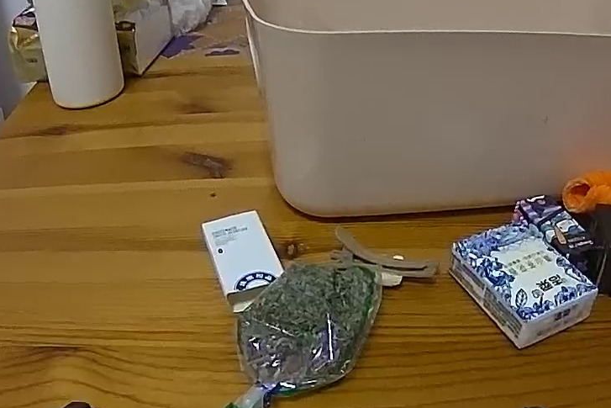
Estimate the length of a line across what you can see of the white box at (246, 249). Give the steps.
True size ≈ 3.2 cm
Opposite edges: (212, 266), (269, 239)
Apparent size = √((269 - 212)² + (266 - 239)²) = 63 px
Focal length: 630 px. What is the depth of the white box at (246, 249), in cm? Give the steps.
Distance from the camera = focal length × true size / apparent size = 630 × 3.2 / 63 = 32.0 cm
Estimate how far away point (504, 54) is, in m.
0.281
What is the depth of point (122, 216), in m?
0.369
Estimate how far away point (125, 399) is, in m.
0.263
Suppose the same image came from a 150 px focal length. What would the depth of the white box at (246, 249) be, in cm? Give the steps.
Distance from the camera = focal length × true size / apparent size = 150 × 3.2 / 63 = 7.6 cm
